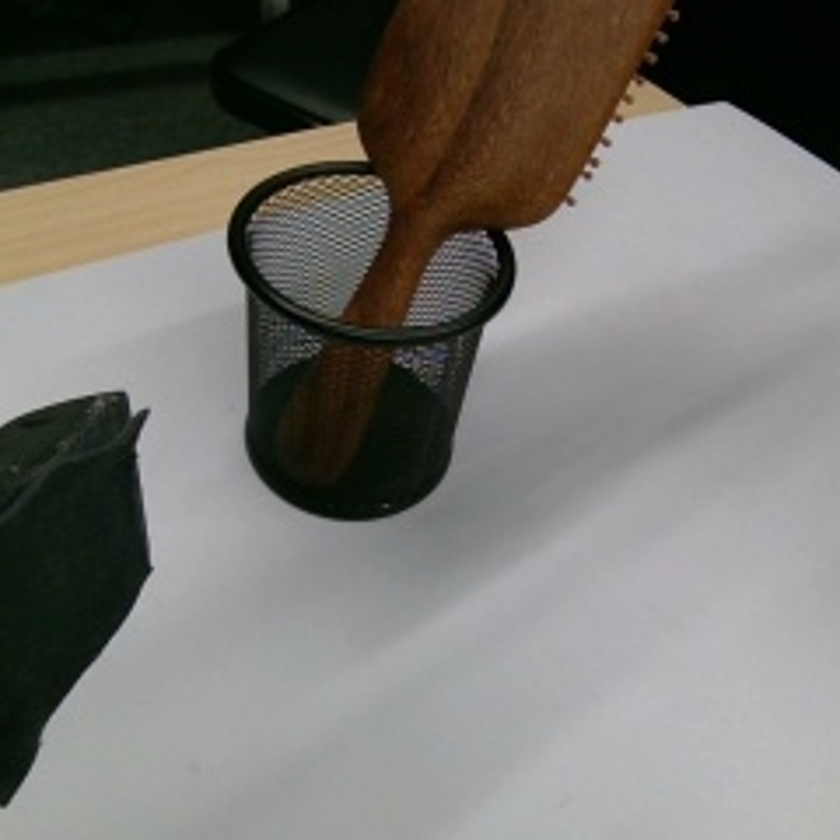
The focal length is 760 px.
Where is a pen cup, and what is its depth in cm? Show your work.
Position in the image: (351, 460)
Opposite edges: (248, 306), (466, 383)
Span in the image = √((466 − 248)² + (383 − 306)²) = 231 px
Actual span ≈ 7.3 cm
Distance = focal length × actual span / span in the image = 760 × 7.3 / 231 = 24.0 cm
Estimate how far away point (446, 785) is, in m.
0.230
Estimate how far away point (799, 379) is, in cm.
38.9
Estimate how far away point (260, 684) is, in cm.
24.0
